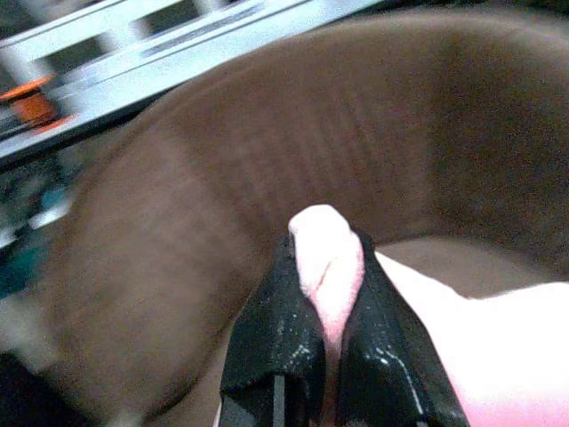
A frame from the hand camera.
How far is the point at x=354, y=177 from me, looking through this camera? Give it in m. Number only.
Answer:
0.612
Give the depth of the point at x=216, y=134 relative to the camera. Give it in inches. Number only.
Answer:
23.4
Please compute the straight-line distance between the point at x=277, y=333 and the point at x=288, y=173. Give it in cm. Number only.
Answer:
55.4
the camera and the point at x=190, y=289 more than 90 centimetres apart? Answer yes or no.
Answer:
no
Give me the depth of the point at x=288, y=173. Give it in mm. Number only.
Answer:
608
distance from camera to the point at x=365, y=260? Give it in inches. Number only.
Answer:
2.9
